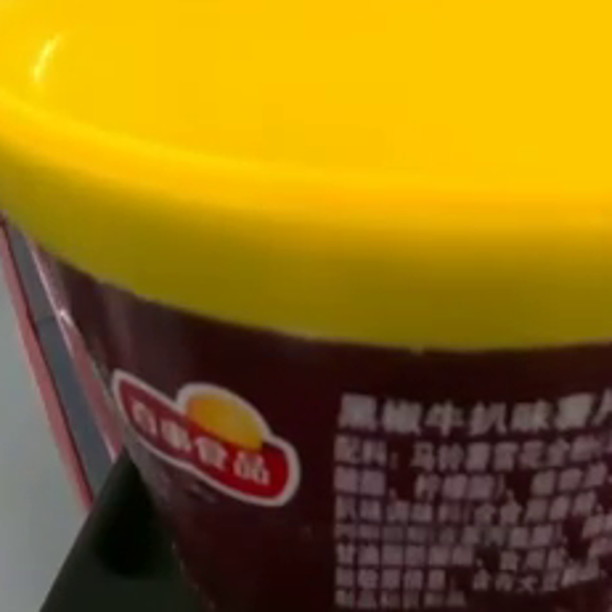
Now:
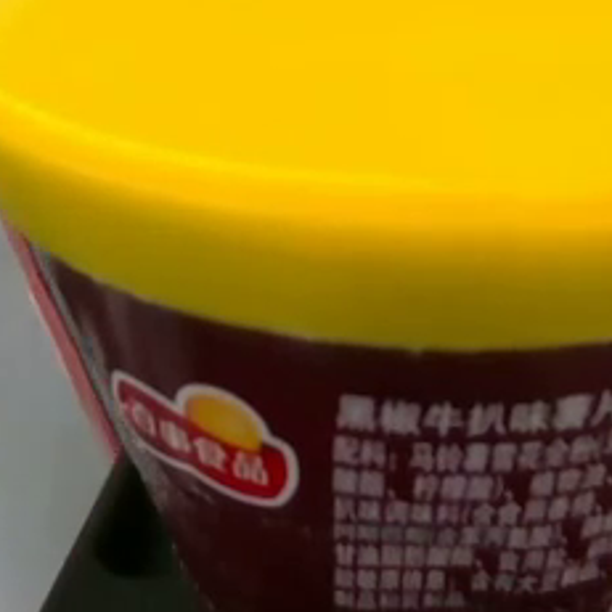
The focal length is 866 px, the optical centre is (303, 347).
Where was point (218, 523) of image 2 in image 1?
on the gripper
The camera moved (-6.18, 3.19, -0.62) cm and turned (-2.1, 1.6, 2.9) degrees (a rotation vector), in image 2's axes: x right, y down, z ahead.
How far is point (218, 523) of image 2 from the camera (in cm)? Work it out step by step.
Same point in image 1: it moves with the camera, so can't triangulate
Estimated depth ≈ 6.2 cm
